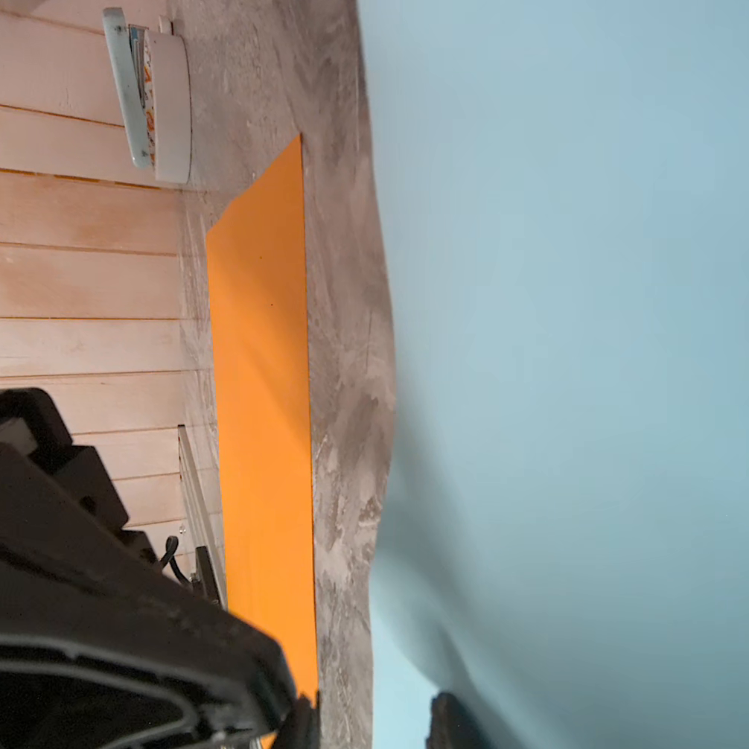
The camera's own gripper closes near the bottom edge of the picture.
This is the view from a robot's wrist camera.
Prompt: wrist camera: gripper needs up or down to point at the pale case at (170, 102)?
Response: up

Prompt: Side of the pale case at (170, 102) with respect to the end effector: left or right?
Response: left

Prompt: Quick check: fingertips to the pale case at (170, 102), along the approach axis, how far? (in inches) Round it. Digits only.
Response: 14

